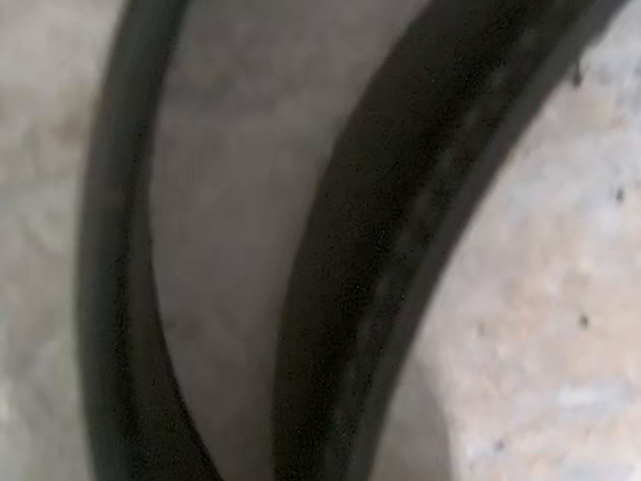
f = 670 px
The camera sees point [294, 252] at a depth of 0.09 m.
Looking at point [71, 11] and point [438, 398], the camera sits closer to point [71, 11].
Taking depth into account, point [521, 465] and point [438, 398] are 0.02 m apart.
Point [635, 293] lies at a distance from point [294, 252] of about 0.05 m.
